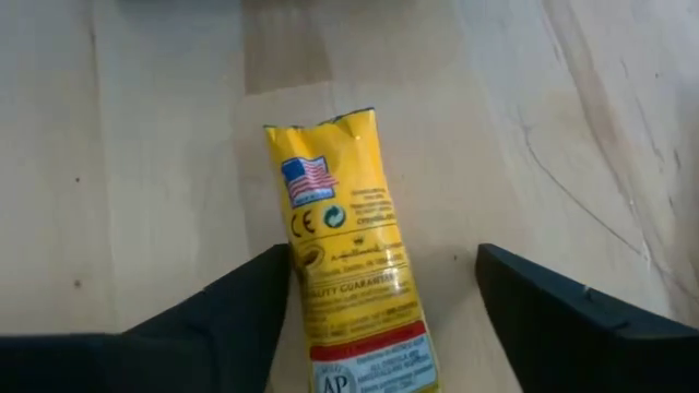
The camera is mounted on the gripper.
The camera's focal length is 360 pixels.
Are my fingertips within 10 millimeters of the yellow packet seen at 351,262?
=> no
